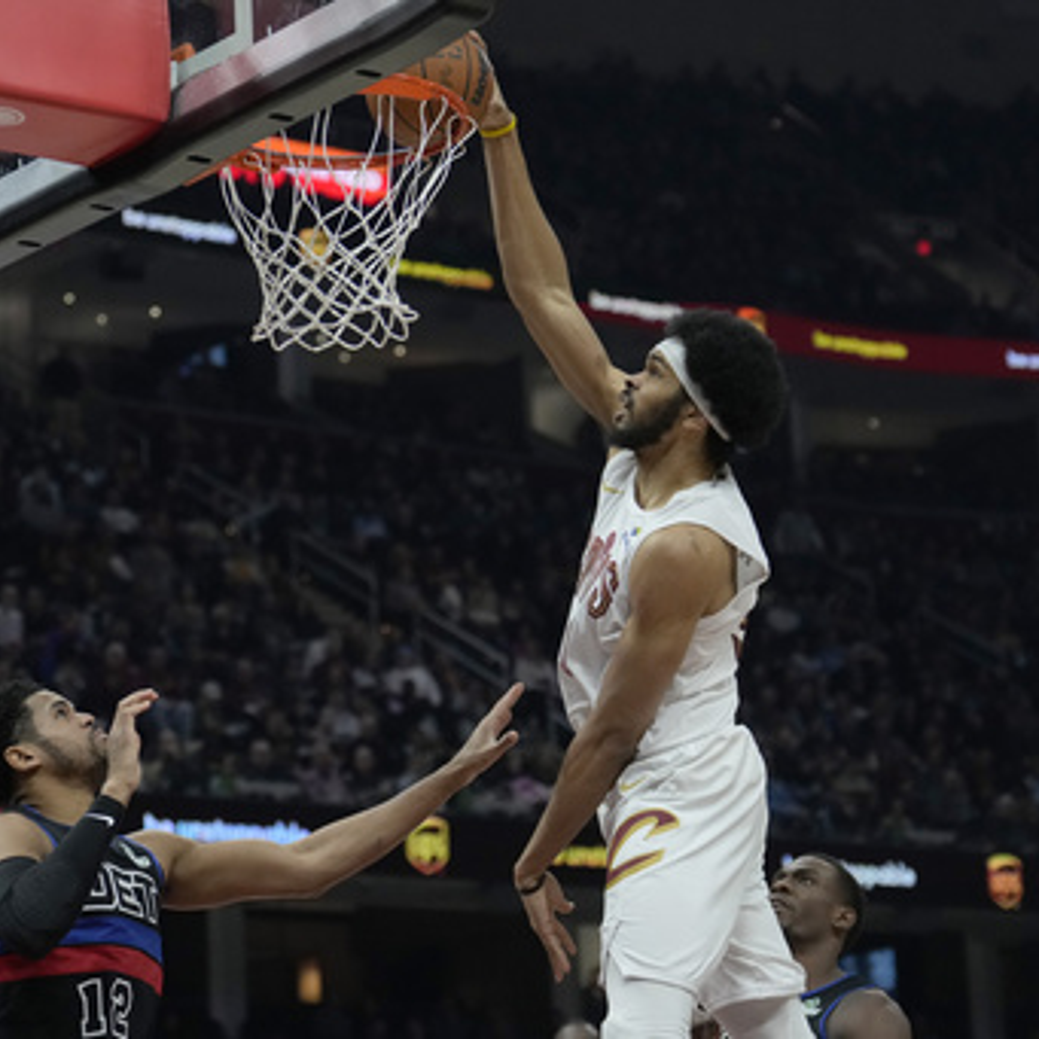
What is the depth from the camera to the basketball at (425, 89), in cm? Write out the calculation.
Edges: (380, 129), (491, 67)
True size across the view ≈ 31.7 cm
Size in pixels = sqrt((491 - 380)^2 + (129 - 67)^2) = 127 px
Focal length ≈ 2450 px
Depth = focal length * true size / size in pixels = 2450 * 31.7 / 127 = 611.5 cm
